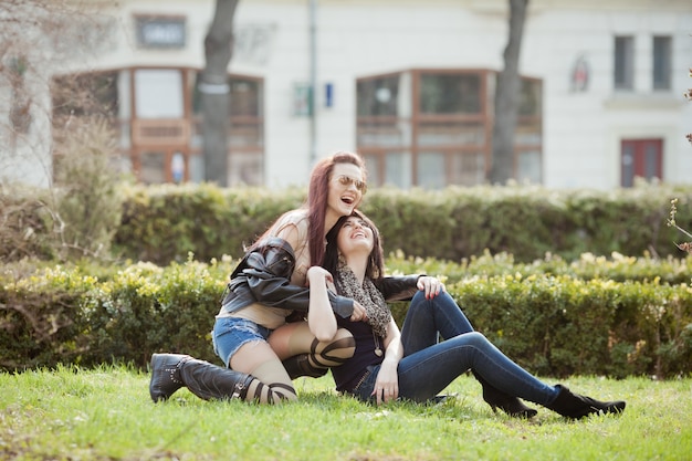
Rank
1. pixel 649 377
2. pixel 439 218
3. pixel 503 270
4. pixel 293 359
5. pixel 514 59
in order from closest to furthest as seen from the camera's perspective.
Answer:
pixel 293 359 < pixel 649 377 < pixel 503 270 < pixel 439 218 < pixel 514 59

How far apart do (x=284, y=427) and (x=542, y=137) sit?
3478 centimetres

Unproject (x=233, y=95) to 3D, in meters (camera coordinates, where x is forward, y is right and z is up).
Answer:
(39.58, -2.61, 3.14)

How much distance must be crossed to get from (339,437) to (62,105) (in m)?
8.35

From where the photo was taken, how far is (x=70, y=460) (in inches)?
291

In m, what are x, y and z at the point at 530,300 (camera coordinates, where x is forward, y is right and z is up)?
(12.82, 1.39, -0.52)

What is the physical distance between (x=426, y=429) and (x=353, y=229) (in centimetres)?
181

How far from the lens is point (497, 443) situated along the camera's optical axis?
8.41 metres

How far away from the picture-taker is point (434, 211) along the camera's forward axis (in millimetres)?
21994

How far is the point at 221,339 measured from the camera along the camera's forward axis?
377 inches

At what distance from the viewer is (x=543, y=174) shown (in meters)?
42.7

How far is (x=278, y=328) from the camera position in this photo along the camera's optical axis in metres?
9.83

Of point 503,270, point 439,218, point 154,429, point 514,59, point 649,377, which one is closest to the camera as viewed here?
point 154,429

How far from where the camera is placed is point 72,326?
39.6 feet

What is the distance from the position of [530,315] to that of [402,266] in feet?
8.14

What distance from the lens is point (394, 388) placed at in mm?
9421

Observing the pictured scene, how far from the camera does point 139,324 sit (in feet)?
40.5

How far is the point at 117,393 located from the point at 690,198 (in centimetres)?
1419

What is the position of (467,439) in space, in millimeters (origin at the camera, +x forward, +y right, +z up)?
(8522, 606, -1046)

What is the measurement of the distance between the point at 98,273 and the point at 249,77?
2608 centimetres

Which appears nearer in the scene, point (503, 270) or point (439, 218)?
point (503, 270)

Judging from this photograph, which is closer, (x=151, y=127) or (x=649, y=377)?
(x=649, y=377)
